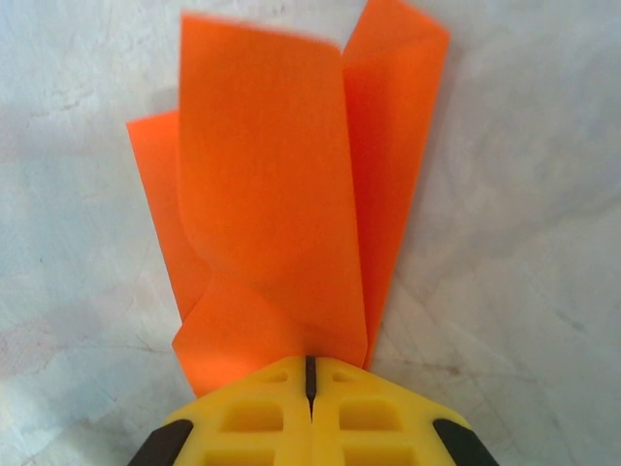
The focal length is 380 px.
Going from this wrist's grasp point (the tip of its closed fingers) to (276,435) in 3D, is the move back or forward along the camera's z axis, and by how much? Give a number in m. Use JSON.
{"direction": "back", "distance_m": 0.034}

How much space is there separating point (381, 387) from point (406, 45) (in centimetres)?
6.2

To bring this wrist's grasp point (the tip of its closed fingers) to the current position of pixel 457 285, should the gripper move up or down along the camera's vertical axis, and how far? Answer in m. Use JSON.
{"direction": "up", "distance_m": 0.025}

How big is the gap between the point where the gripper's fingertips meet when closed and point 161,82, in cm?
8.2

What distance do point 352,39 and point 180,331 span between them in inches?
3.54

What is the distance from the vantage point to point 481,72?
2.44 inches

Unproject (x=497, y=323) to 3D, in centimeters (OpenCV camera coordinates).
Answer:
(3.6, 1.7, 7.1)

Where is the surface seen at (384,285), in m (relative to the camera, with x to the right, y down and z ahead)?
(0.016, 0.010, 0.077)

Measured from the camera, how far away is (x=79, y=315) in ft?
0.468

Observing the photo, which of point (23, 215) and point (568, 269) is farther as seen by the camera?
point (23, 215)

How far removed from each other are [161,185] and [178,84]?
26 millimetres

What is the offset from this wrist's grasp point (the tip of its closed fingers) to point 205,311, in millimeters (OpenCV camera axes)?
(-29, -14, 10)

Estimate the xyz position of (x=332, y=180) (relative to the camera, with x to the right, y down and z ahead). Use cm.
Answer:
(0.5, -1.0, 7.0)

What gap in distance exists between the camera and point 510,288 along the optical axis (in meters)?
0.069

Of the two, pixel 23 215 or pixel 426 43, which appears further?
pixel 23 215

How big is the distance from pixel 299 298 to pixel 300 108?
3.9 centimetres

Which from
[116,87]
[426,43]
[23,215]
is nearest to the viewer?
[426,43]

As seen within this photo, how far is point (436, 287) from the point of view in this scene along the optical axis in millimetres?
75

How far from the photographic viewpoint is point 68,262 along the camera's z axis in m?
0.137

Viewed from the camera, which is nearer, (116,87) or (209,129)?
(209,129)

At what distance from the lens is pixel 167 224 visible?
104mm

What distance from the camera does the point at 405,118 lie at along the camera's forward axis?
66 mm

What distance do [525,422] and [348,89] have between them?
72 mm

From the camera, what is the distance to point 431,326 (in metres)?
0.078

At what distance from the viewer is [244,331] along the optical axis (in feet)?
0.320

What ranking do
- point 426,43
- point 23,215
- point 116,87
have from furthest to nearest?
point 23,215
point 116,87
point 426,43
